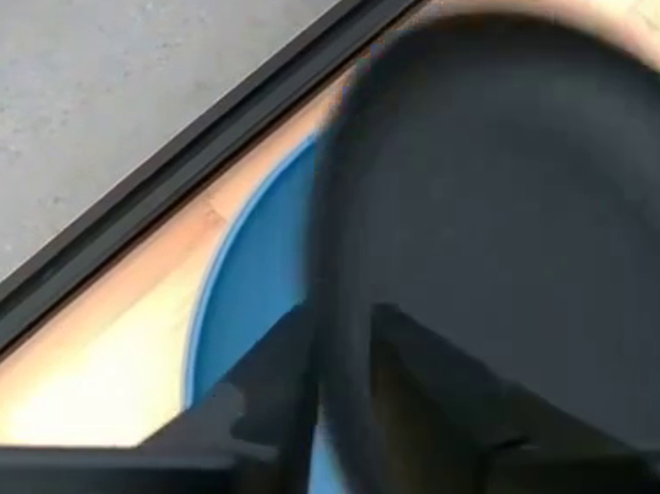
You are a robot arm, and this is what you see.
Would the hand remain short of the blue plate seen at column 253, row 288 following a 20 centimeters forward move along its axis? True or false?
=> false
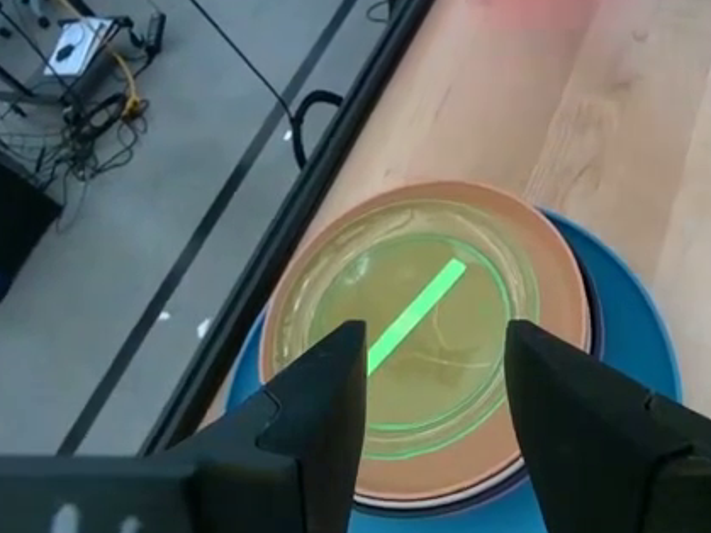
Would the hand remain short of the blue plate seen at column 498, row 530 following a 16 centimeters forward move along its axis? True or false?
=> false
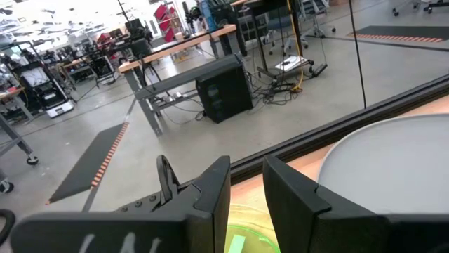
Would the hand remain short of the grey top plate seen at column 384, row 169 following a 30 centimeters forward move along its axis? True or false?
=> false
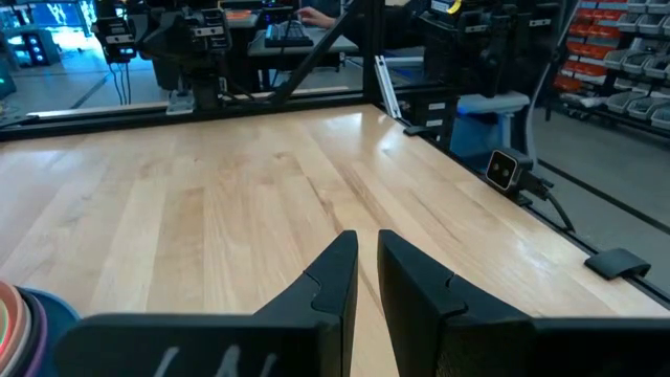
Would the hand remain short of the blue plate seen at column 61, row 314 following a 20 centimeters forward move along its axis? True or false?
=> false
